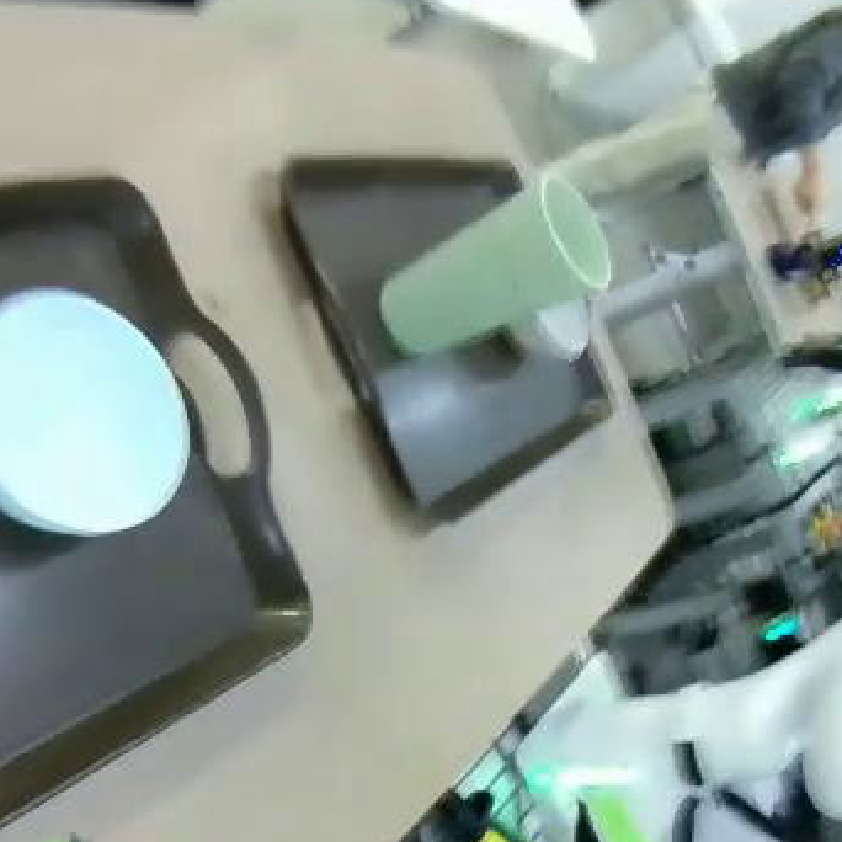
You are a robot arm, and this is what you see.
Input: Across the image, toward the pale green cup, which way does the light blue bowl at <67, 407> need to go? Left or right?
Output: right
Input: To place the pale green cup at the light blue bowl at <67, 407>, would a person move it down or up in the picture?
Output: down
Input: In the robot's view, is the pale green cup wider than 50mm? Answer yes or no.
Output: yes
